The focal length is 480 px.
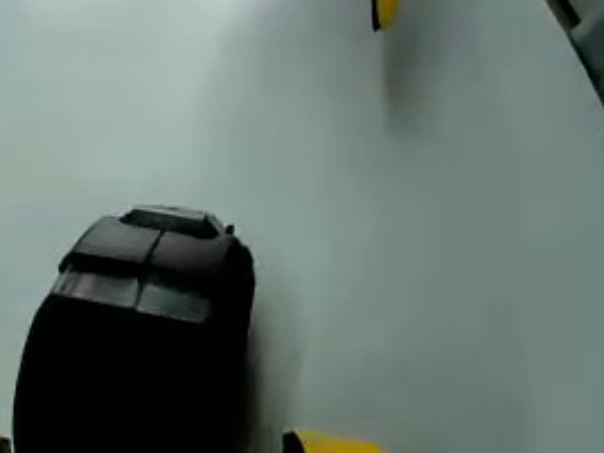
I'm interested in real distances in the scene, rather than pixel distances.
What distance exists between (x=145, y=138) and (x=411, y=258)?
134mm

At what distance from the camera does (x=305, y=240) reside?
19.9cm

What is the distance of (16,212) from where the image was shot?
7.31 inches

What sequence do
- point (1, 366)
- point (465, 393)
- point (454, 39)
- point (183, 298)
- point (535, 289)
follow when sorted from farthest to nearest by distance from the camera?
point (454, 39) → point (535, 289) → point (465, 393) → point (1, 366) → point (183, 298)

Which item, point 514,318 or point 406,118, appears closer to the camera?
point 514,318

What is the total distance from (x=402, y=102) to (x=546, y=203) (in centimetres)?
9.5

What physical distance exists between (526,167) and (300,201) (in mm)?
130

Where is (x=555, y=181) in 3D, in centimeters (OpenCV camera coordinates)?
(14.3, -2.2, 23.9)

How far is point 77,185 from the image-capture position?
7.79 inches

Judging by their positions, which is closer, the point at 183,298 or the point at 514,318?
the point at 183,298

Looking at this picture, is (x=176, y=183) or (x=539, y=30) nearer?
(x=176, y=183)

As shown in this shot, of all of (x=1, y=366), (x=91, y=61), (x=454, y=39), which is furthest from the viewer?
(x=454, y=39)

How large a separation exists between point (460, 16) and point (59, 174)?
11.33 inches

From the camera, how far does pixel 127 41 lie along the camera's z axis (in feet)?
0.84

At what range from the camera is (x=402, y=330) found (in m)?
0.18

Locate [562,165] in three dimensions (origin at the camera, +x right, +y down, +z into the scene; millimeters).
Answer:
(153, -32, 247)

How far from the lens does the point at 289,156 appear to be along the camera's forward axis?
22.1cm

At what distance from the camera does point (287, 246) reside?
19.6 cm

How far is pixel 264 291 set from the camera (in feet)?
0.61

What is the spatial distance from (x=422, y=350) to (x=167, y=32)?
22.4 cm

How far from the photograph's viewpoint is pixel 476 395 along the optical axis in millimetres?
173

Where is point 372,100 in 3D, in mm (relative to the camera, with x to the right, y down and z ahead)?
(40, -66, 250)

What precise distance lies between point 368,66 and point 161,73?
118 millimetres
